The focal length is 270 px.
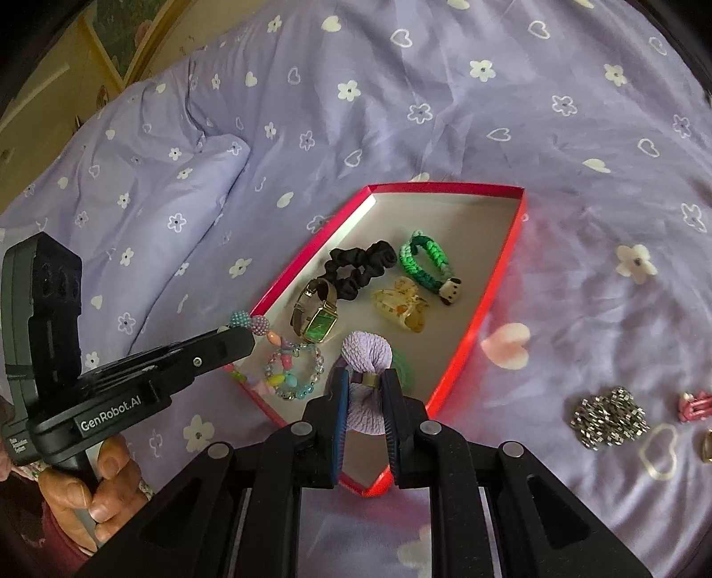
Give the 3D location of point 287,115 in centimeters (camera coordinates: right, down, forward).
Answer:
(-15.9, -40.9, 47.2)

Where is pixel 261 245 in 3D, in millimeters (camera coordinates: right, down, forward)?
(-156, -94, 403)

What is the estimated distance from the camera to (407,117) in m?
0.375

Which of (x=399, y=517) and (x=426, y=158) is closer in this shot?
(x=399, y=517)

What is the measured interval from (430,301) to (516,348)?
0.082 metres

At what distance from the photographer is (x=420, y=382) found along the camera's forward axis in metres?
0.181

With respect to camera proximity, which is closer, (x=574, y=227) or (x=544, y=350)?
(x=544, y=350)

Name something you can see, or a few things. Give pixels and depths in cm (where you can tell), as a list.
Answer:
- rolled quilt (178, 186): 49.4 cm
- green-faced watch (321, 327): 23.9 cm
- pink clip (694, 405)
- lilac hair tie (366, 349)
- green braided bracelet (422, 262)
- pastel bead bracelet (289, 374)

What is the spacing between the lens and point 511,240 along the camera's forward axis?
19.4 centimetres

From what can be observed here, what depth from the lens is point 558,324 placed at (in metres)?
0.155

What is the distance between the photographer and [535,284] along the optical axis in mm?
183

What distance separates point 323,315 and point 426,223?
0.150 meters

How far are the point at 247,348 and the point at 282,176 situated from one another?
47.0cm

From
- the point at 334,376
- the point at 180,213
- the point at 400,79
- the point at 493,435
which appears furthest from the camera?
the point at 180,213

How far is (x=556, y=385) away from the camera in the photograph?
0.437ft

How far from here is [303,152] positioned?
0.488 meters

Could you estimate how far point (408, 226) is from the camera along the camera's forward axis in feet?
0.970

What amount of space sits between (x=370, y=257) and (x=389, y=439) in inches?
7.46
